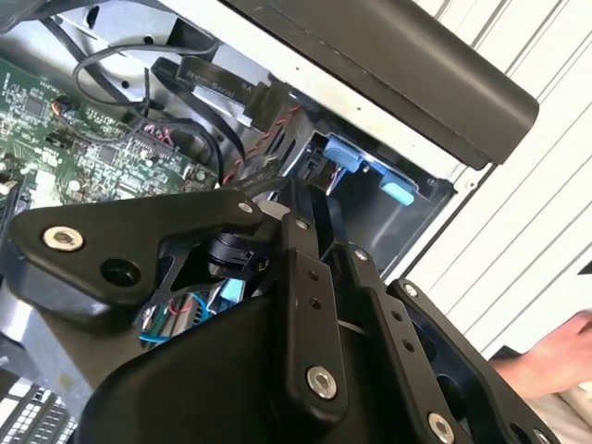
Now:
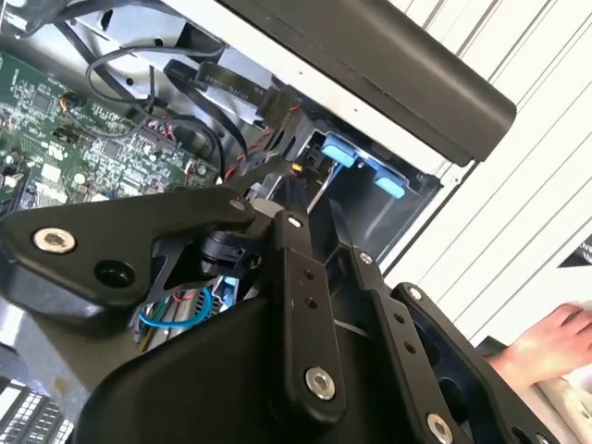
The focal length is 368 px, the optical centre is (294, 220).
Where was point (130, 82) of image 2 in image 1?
[126, 85]
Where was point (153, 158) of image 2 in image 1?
[149, 163]
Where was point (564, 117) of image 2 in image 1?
[583, 116]
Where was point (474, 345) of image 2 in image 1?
[488, 355]
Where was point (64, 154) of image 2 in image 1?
[58, 161]
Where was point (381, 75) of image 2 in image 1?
[388, 70]
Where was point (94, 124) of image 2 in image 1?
[89, 129]
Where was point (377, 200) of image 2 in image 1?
[384, 206]
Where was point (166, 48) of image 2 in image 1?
[157, 46]
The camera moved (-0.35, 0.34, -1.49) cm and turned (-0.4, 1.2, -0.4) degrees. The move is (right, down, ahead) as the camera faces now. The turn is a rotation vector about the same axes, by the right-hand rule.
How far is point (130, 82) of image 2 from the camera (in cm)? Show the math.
Same point in image 1: (126, 85)
Lens distortion: small
Corrected for the turn = (126, 85) rotated by (0.4, -1.2, 0.4) degrees = (117, 80)
Parallax in x = 117 - 130 = -13 px
Pixels from centre = 117 - 294 = -177 px
Depth = (focal length * move right - pixels from centre * move ahead) / parallax = (368 * (-0.35) - (-177) * (-1.49)) / (-13) = (-128.8 - 263.73) / (-13) = -392.53 / (-13) = 30.2 cm
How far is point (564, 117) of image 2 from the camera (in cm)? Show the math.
Same point in image 1: (583, 116)
Lens distortion: small
Corrected for the turn = (583, 116) rotated by (0.4, -1.2, 0.4) degrees = (572, 117)
Parallax in x = 572 - 564 = 8 px, too small to triangulate
Estimated depth ~ 33.4 cm
